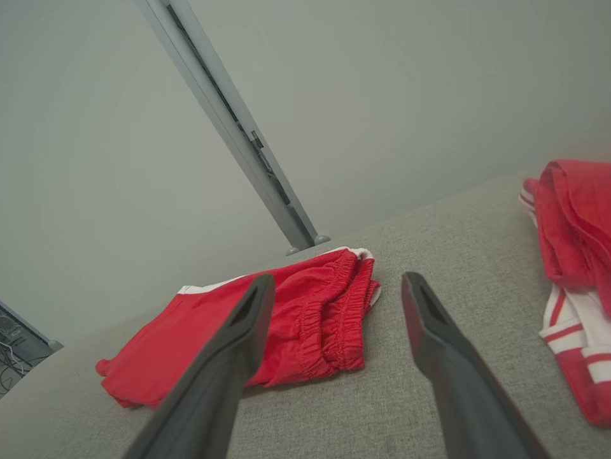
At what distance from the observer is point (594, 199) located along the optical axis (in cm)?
17.2

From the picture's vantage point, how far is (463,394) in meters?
0.06

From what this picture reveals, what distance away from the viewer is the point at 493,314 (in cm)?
18.2

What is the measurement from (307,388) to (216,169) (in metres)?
0.55

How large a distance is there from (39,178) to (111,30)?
38.3cm

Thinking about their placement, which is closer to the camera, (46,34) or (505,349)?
(505,349)

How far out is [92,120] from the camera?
0.67 meters

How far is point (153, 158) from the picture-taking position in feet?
2.25

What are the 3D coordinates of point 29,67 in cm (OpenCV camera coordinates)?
(-51.7, -30.2, 63.3)

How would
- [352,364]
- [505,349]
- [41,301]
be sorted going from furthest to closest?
[41,301] → [352,364] → [505,349]

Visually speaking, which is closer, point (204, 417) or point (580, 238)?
point (204, 417)

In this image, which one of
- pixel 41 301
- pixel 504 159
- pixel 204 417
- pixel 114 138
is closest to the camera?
pixel 204 417

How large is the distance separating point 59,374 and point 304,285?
0.49 m

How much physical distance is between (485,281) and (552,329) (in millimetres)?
61

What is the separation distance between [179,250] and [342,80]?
53.1 cm

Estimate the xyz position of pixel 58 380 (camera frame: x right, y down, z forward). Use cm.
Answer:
(-37.2, 22.8, 47.6)

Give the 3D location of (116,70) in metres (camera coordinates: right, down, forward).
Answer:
(-0.343, -0.288, 0.615)

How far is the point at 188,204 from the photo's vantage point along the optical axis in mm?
723

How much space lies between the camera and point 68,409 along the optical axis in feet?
1.20

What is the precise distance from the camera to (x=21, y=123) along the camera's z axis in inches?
27.19

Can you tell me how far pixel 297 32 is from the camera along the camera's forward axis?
53.7 centimetres

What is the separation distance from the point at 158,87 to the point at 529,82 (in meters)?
0.65
